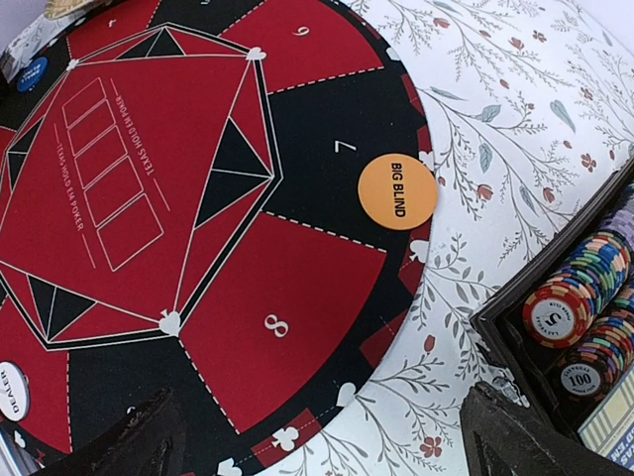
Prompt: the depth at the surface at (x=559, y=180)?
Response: Roughly 7.8in.

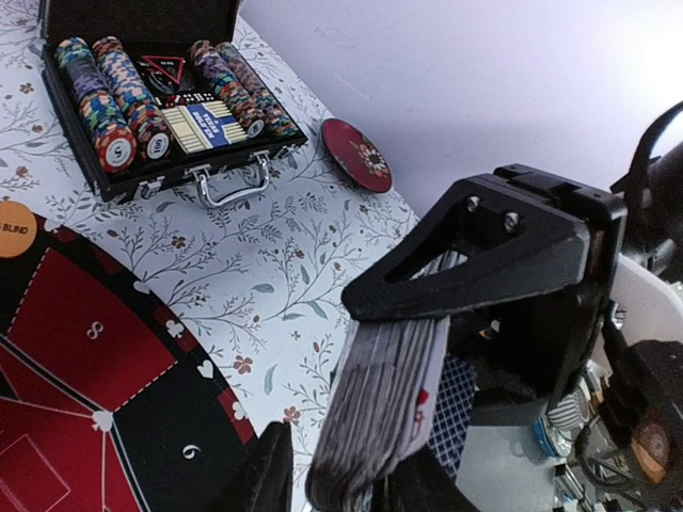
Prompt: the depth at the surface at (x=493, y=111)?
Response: Roughly 23.0in.

